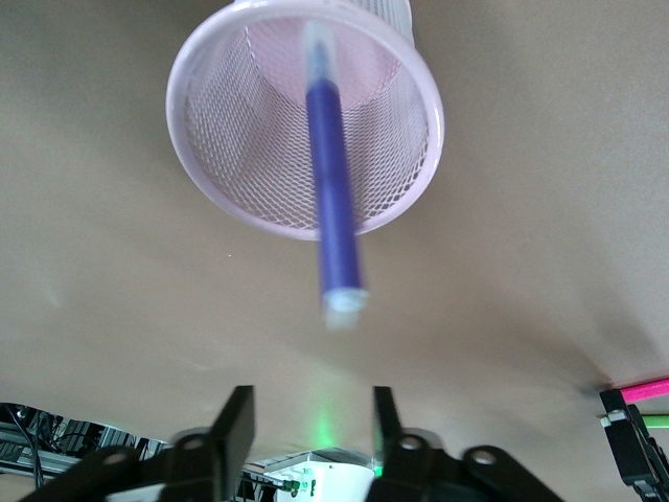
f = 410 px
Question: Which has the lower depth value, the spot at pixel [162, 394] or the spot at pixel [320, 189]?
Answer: the spot at pixel [320, 189]

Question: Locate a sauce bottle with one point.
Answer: sauce bottle not visible

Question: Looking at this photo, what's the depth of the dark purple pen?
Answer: 143 mm

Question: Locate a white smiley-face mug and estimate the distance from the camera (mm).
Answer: no white smiley-face mug visible

